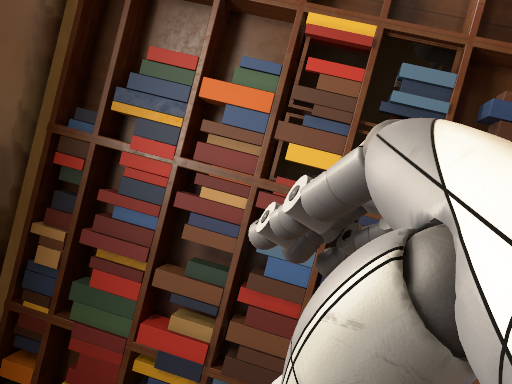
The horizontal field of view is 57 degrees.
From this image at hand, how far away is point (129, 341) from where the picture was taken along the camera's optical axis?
2.495 m

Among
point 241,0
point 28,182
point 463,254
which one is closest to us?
point 463,254

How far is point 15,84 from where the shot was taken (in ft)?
8.668

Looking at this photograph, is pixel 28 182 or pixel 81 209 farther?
pixel 28 182

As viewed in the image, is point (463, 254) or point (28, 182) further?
point (28, 182)

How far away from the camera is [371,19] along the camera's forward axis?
2300mm

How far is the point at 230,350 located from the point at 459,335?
2558mm

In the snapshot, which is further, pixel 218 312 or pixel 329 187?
pixel 218 312

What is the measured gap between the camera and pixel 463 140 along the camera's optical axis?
10.0cm

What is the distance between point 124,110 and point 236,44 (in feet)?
2.326

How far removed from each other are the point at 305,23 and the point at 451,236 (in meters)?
2.599

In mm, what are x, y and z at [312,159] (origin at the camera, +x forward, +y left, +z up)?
(2355, -280, 161)

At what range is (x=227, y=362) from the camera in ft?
7.892

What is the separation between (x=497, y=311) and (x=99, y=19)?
298.4 centimetres

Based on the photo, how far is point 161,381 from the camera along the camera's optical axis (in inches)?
97.85

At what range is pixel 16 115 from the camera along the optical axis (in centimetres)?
271.6

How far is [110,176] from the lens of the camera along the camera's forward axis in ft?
8.971

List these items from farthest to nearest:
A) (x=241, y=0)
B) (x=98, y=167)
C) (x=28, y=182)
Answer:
(x=28, y=182) → (x=98, y=167) → (x=241, y=0)

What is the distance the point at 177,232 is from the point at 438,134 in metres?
2.621

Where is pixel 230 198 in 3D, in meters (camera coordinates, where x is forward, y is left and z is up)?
(2.422, 0.130, -0.033)

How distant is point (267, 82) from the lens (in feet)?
7.826

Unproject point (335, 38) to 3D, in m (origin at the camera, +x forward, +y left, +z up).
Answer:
(2.309, -0.386, 0.746)

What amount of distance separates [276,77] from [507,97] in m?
1.090
